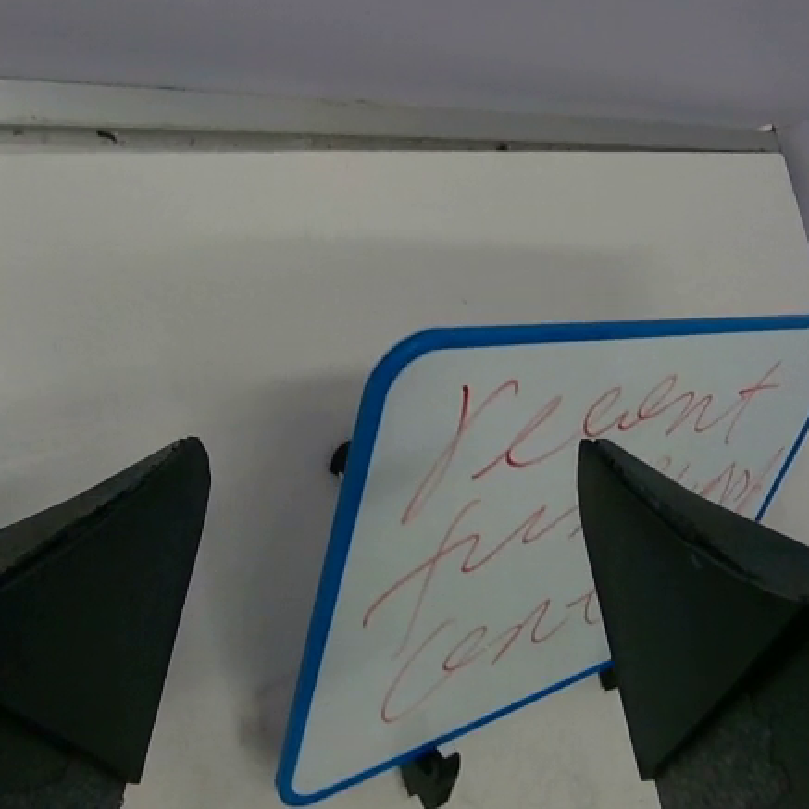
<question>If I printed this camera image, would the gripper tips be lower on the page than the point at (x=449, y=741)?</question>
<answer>no</answer>
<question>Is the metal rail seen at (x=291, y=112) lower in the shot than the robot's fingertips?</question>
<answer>no</answer>
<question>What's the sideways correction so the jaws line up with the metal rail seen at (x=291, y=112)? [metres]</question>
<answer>0.067 metres to the left</answer>
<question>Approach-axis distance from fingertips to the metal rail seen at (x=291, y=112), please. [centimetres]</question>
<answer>27.4 centimetres</answer>
